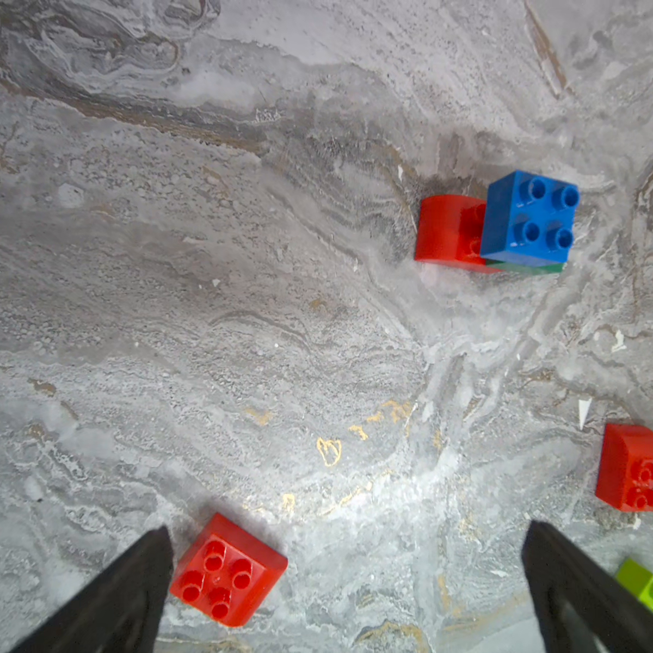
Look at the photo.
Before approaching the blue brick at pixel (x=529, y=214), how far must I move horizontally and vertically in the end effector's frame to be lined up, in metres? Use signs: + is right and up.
(0.076, 0.061)
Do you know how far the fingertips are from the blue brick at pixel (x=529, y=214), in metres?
0.136
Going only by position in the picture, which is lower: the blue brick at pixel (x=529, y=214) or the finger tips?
the finger tips
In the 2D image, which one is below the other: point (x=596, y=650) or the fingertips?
point (x=596, y=650)
